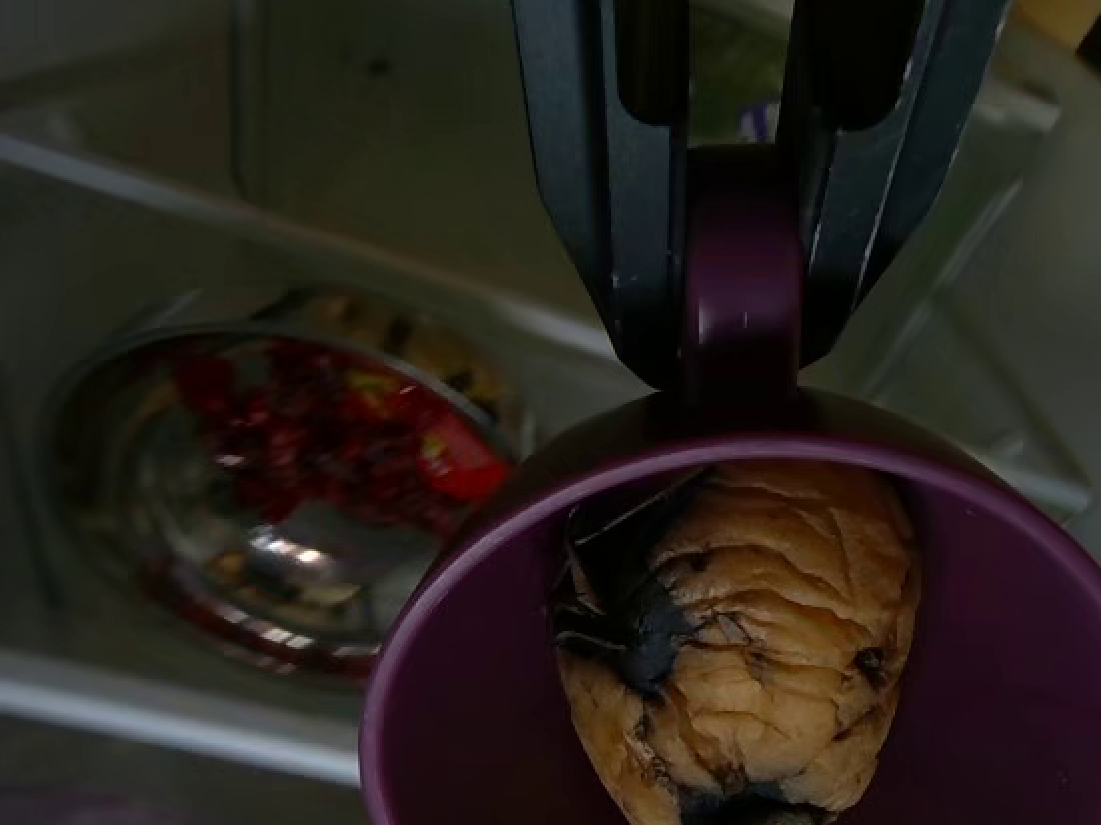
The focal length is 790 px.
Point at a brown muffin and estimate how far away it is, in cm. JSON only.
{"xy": [734, 614], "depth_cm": 10.2}
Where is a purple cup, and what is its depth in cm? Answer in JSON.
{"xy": [1014, 760], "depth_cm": 12.2}
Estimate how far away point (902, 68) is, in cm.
6.4
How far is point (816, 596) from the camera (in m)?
0.101
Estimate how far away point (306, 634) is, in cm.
33.2
